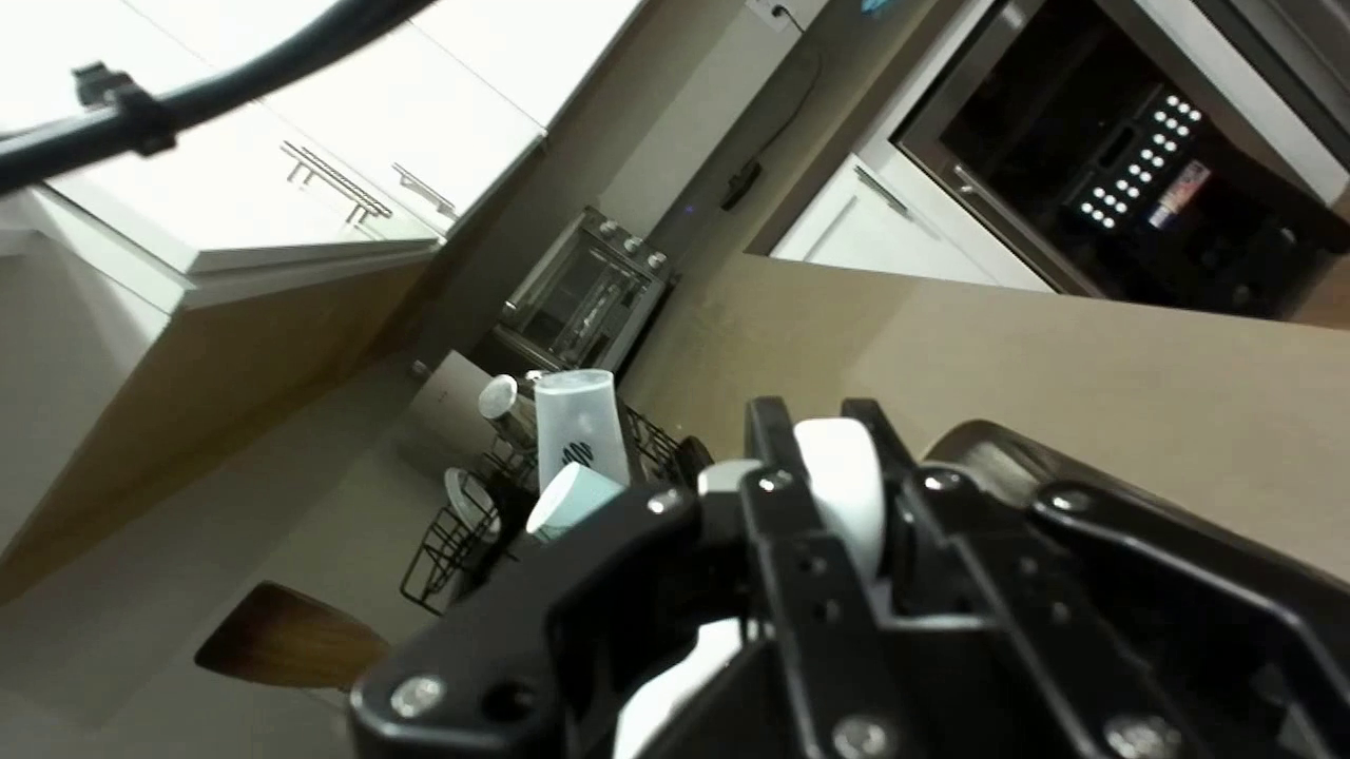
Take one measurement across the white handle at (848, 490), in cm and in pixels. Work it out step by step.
Actual size ≈ 3.2 cm
Edge pixels: (828, 417), (874, 579)
Apparent size = sqrt((874 - 828)^2 + (579 - 417)^2) = 168 px
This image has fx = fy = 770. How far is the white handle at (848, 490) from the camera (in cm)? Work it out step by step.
Depth = focal length * actual size / apparent size = 770 * 3.2 / 168 = 14.7 cm
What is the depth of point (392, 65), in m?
1.365
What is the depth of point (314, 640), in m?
0.540
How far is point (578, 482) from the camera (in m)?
0.578
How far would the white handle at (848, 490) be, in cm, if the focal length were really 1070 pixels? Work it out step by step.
Depth = focal length * actual size / apparent size = 1070 * 3.2 / 168 = 20.4 cm
